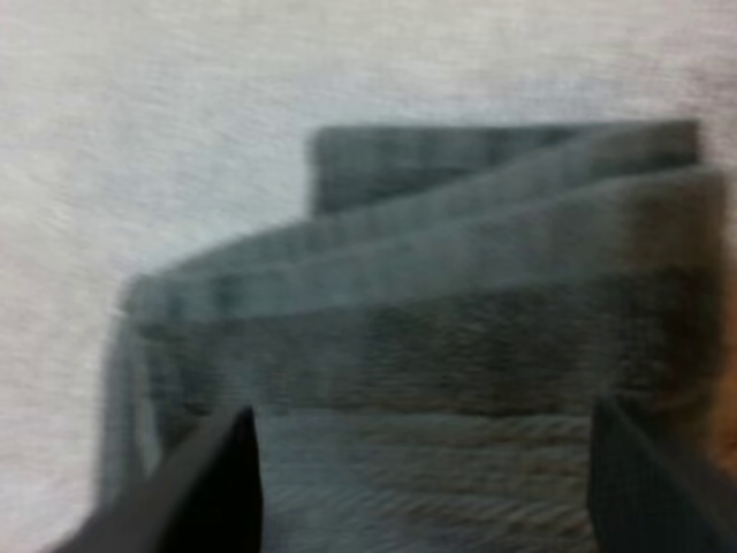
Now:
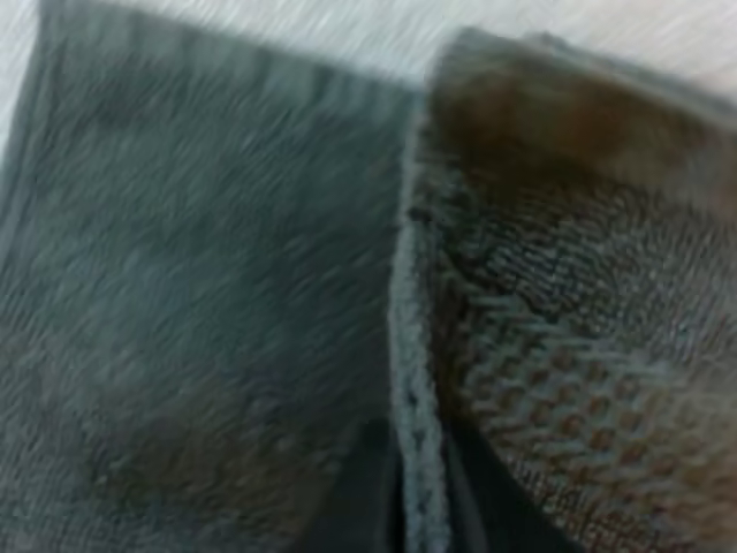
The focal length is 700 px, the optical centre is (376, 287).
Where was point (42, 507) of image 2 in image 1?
out of view
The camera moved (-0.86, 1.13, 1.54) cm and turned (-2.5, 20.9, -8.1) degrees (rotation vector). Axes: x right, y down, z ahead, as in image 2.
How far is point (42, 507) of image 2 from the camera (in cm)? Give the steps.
Match in image 1: out of view, so can't triangulate
Estimated depth ≈ 14.0 cm
